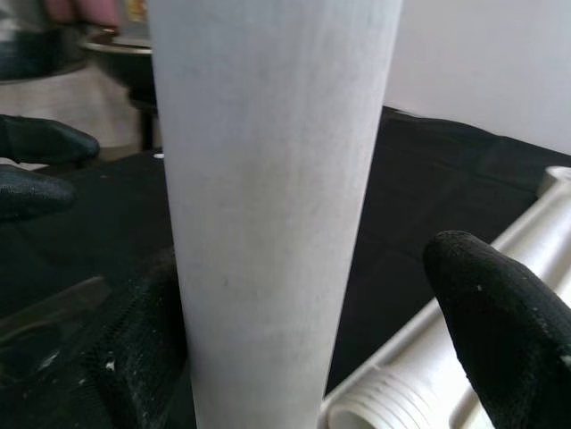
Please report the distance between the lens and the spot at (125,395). 6.0 centimetres
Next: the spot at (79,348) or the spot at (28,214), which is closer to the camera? the spot at (79,348)
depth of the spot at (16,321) 25.4 centimetres
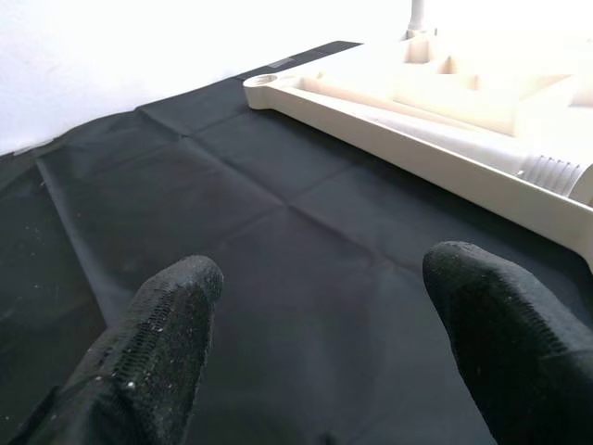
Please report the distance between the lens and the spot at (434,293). 9.6 centimetres
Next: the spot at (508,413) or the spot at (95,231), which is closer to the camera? the spot at (508,413)
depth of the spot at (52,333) 25.0 centimetres
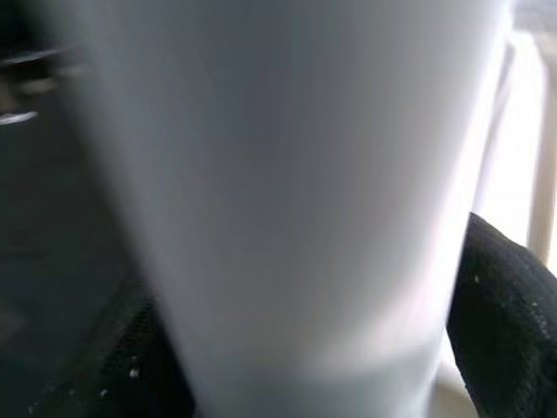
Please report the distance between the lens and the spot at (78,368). 6.3 centimetres
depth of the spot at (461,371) 7.4 centimetres
